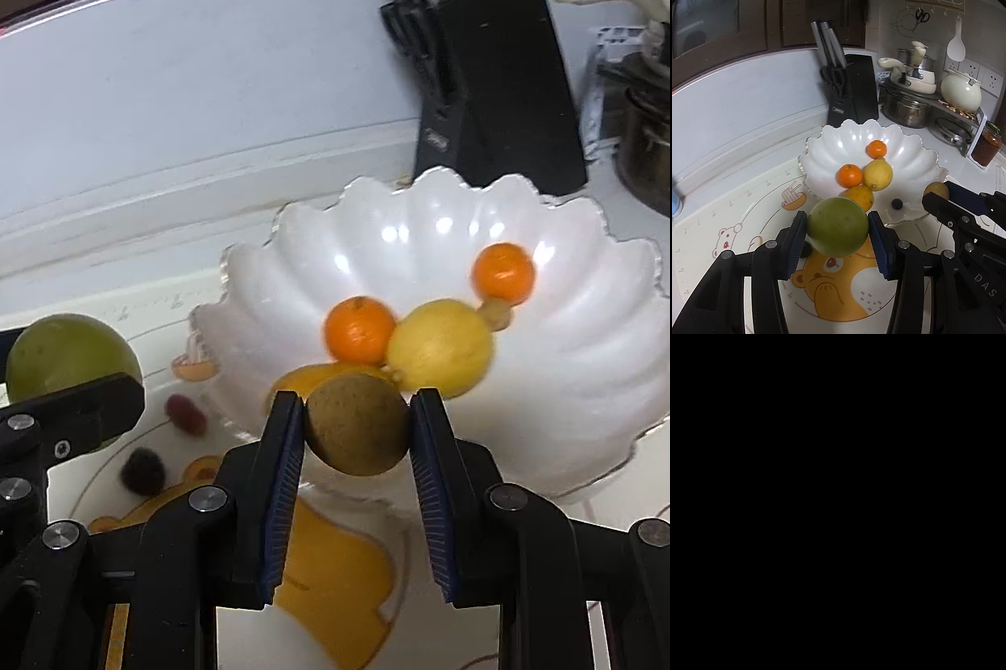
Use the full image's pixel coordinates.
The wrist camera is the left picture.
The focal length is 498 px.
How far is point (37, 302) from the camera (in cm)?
41.5
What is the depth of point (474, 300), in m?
0.354
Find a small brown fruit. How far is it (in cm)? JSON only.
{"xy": [359, 425], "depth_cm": 11.0}
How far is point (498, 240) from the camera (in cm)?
36.5
